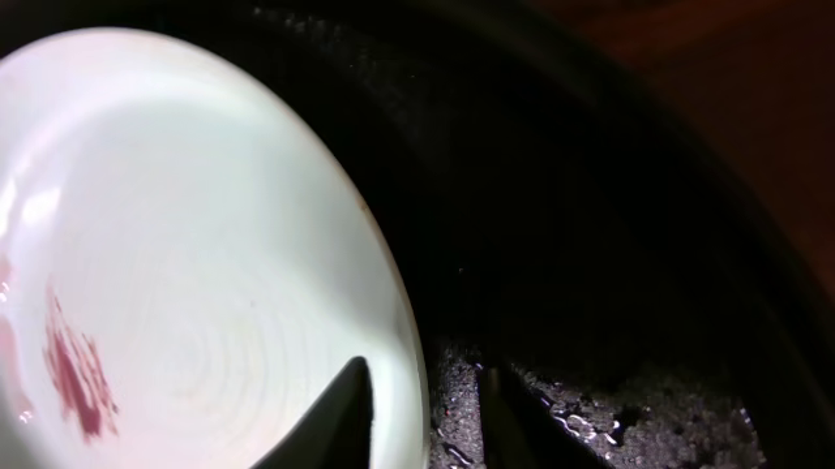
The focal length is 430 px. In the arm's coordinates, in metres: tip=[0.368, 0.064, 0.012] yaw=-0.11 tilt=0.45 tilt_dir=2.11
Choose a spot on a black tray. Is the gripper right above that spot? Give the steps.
Black tray: at (587, 262)
Where the gripper would land: (431, 360)
Offset right in the image ≈ 0.037 m
Offset up in the image ≈ 0.027 m
Image right, in the arm's axes = (cos(yaw), sin(yaw)) = (cos(-0.11), sin(-0.11)) = (0.994, -0.110)
Image up, in the arm's axes = (-sin(yaw), cos(yaw)) = (0.110, 0.994)
Move = offset right × image right + offset up × image up = 0.037 × (0.994, -0.110) + 0.027 × (0.110, 0.994) = (0.040, 0.023) m
Target = tip + move = (0.368, 0.064) + (0.040, 0.023) = (0.408, 0.087) m
Distance to move = √(0.040² + 0.023²) = 0.046 m
Lined up (within 0.02 m)? 0.046 ≥ 0.02, so no
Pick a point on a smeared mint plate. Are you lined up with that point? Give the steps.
Smeared mint plate: at (197, 262)
Where the gripper would land: (431, 360)
Offset right in the image ≈ -0.072 m
Offset up in the image ≈ 0.023 m
Image right, in the arm's axes = (cos(yaw), sin(yaw)) = (cos(-0.11), sin(-0.11)) = (0.994, -0.110)
Image up, in the arm's axes = (-sin(yaw), cos(yaw)) = (0.110, 0.994)
Move = offset right × image right + offset up × image up = -0.072 × (0.994, -0.110) + 0.023 × (0.110, 0.994) = (-0.069, 0.031) m
Target = tip + move = (0.368, 0.064) + (-0.069, 0.031) = (0.299, 0.095) m
Distance to move = √((-0.069)² + 0.031²) = 0.076 m
Lined up (within 0.02 m)? 0.076 ≥ 0.02, so no
